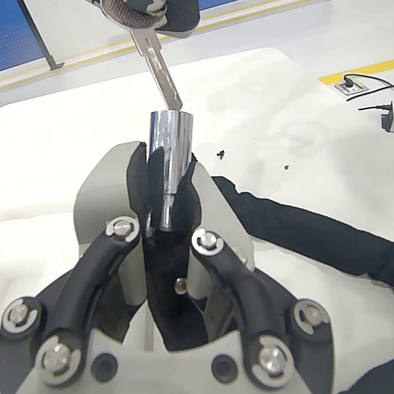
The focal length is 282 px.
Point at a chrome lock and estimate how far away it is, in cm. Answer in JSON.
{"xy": [168, 149], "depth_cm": 12.2}
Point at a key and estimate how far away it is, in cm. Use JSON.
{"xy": [160, 69], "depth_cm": 13.1}
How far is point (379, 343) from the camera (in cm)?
15.8
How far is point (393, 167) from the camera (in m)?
0.263
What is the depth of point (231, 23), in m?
2.750
